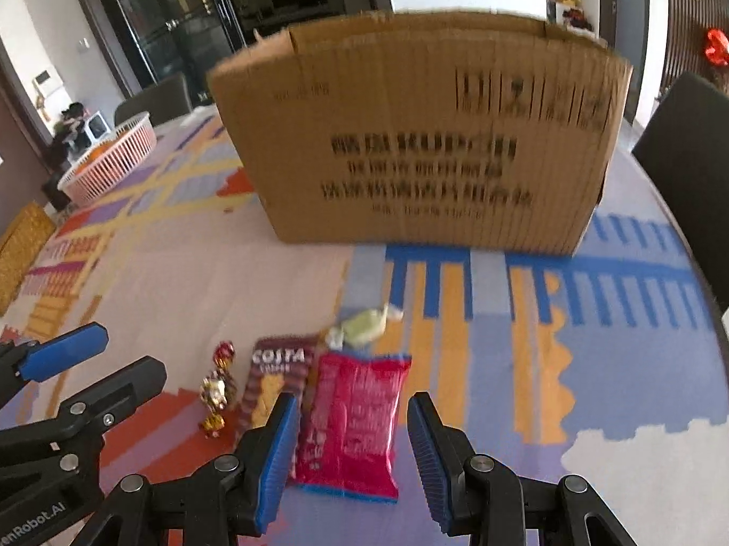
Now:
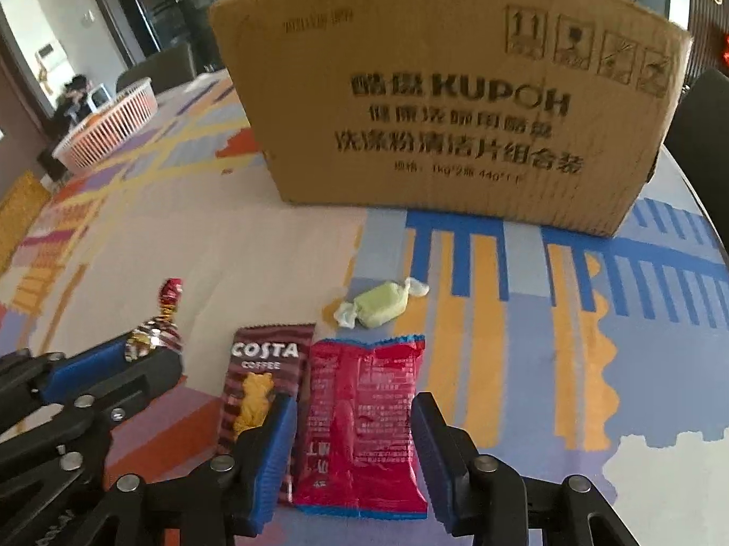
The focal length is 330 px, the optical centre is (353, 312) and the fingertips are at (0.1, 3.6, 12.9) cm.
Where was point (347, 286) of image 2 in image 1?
[335, 313]
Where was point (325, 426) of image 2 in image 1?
[324, 420]
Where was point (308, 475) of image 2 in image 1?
[307, 458]
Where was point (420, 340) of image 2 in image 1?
[407, 355]
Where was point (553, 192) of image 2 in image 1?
[510, 223]
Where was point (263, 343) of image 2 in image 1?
[277, 349]
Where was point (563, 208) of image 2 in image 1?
[522, 234]
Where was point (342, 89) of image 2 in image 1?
[325, 149]
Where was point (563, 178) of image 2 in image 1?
[517, 211]
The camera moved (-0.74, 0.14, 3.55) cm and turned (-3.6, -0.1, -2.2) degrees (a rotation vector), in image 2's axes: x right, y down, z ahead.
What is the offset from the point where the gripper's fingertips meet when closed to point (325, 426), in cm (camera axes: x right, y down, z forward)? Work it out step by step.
Match in image 1: (324, 420)
Lens distortion: too large to triangulate
Estimated depth ≈ 13.2 cm
Right of the camera ≈ -1.2 cm
Down from the camera ≈ 4.8 cm
Offset = (right, down, depth) - fingertips = (-1.2, 4.8, 13.2) - (0.1, 3.6, 12.9) = (-1.3, 1.2, 0.3) cm
Between the fingers? maybe
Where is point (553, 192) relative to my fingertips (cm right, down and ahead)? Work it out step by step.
Match in image 1: (510, 223)
Lens distortion: too large to triangulate
Estimated depth ≈ 15.2 cm
Right of the camera ≈ 11.3 cm
Down from the camera ≈ -6.8 cm
Offset = (right, down, depth) - fingertips = (11.3, -6.8, 15.2) - (0.1, 3.6, 12.9) = (11.2, -10.4, 2.3) cm
Between the fingers? no
